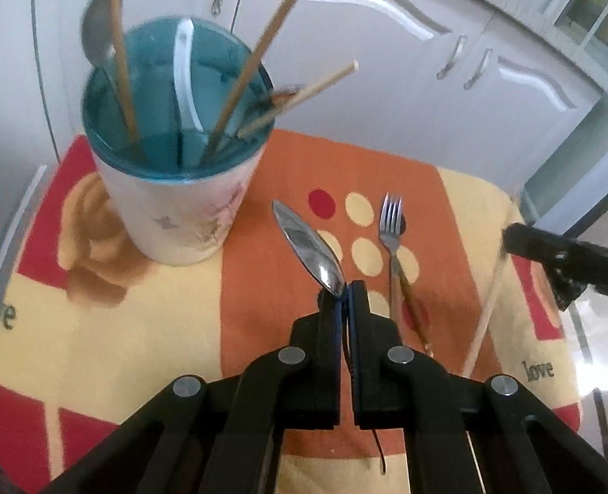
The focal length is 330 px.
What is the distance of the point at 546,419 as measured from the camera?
52 millimetres

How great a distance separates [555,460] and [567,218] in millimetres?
997

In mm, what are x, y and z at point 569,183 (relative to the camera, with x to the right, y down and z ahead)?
(772, -168, 741)

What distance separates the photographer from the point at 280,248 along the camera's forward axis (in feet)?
0.952

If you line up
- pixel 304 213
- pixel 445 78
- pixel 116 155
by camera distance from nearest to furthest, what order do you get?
pixel 116 155 → pixel 304 213 → pixel 445 78

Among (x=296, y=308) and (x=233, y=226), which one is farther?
(x=233, y=226)

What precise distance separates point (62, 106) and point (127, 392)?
74.1cm

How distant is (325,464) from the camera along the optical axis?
202 millimetres

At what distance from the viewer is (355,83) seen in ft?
1.971

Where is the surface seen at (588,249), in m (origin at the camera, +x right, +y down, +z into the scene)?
(0.144, 0.006, 0.126)

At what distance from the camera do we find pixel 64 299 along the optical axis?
20.7 centimetres

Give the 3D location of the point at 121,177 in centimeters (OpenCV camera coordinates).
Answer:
(-9.6, -3.3, 15.3)

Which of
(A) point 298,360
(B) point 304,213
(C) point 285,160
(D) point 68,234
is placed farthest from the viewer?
(C) point 285,160

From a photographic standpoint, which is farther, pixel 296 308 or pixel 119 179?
pixel 296 308

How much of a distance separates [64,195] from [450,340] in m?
0.380

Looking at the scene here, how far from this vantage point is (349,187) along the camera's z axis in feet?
1.162

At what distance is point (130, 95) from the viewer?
0.174 m

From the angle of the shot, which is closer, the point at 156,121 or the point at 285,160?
the point at 156,121

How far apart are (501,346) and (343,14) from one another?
1.828ft

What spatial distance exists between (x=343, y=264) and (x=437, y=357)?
12.1 centimetres

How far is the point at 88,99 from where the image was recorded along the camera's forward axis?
0.488 ft

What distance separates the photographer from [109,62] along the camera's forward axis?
6.37 inches

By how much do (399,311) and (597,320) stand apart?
172.4cm
